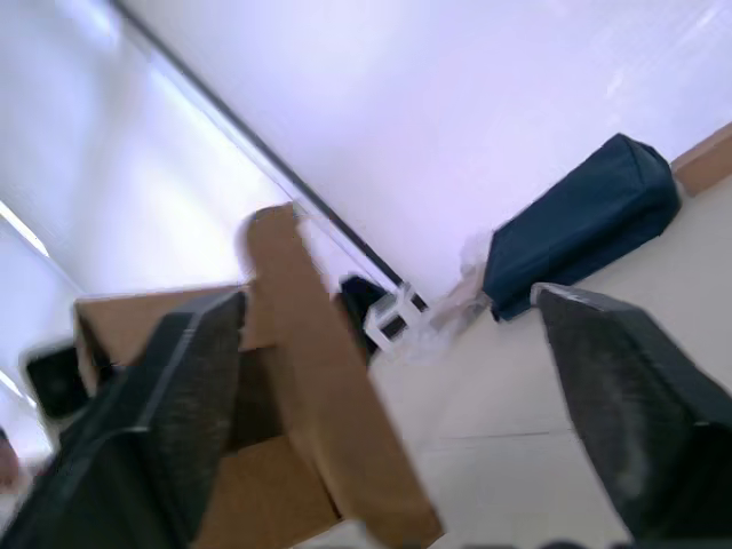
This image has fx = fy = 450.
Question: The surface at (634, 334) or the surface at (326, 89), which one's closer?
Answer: Looks like the surface at (634, 334).

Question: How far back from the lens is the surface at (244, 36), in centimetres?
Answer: Around 96 centimeters.

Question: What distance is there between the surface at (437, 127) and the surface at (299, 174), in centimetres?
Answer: I'd say 36 centimeters.

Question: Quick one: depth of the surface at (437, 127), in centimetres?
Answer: Around 85 centimeters.

